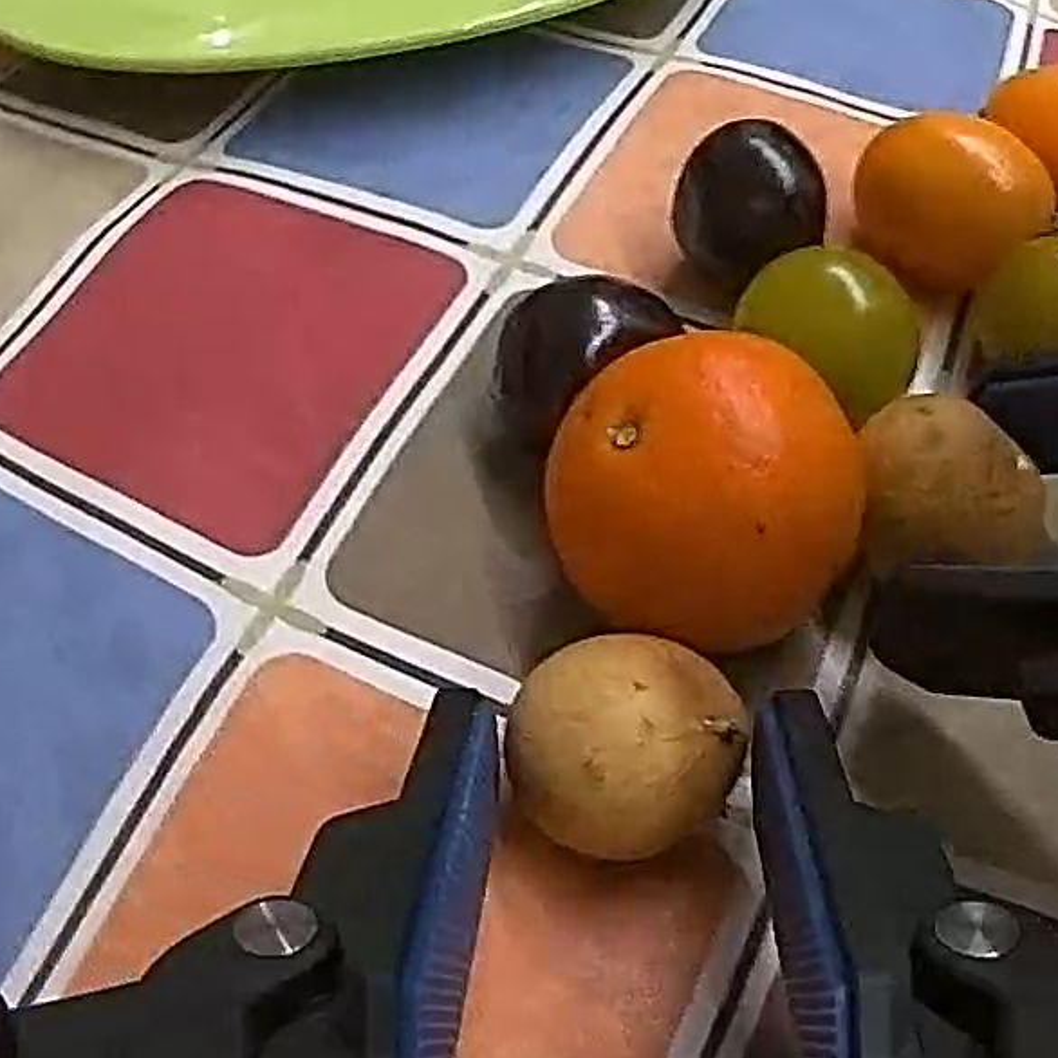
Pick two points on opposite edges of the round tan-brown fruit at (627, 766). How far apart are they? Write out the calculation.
Actual size ≈ 2.6 cm
Opposite edges: (627, 634), (627, 863)
Size in pixels = 863 − 634 = 229 px
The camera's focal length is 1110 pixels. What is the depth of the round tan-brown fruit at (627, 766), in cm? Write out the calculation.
Distance from the camera = focal length × actual size ÷ size in pixels = 1110 × 2.6 ÷ 229 = 12.6 cm
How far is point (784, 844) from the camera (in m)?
0.10
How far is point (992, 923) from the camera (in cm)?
7.7
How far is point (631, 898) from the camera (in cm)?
12.6
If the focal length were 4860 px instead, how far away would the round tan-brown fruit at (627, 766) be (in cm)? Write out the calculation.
Distance from the camera = focal length × actual size ÷ size in pixels = 4860 × 2.6 ÷ 229 = 55.2 cm
